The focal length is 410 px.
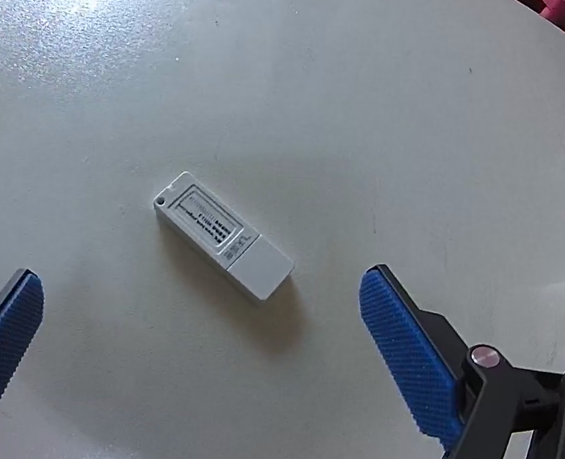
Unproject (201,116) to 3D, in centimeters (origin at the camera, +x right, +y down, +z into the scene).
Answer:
(-3.6, -5.1, 17.6)

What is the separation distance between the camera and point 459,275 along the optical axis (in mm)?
174

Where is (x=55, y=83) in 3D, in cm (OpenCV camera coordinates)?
(-10.9, -6.9, 16.7)

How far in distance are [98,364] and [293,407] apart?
73 mm

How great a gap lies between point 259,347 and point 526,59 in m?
0.266

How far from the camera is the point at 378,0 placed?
230mm

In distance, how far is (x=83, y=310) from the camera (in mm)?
138

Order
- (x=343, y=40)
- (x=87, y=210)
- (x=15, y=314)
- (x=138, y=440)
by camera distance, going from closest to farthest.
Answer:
(x=15, y=314), (x=138, y=440), (x=87, y=210), (x=343, y=40)

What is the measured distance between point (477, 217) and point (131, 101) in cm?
17.5

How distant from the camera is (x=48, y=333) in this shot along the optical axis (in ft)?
0.432

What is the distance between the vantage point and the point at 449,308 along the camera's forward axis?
0.168m

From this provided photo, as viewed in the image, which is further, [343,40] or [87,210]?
[343,40]

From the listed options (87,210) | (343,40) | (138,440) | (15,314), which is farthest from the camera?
(343,40)

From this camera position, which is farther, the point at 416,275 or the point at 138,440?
the point at 416,275

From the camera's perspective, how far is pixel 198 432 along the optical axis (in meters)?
0.133

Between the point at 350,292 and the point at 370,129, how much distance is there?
7.9cm

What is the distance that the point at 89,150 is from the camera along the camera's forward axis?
0.522 feet

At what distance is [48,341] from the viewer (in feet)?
0.430

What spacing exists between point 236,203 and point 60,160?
0.258ft

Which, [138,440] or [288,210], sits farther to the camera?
[288,210]

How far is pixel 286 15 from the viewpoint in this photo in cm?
20.9

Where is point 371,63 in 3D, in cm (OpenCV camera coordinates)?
(5.2, -8.8, 20.7)

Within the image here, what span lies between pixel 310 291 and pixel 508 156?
141 mm
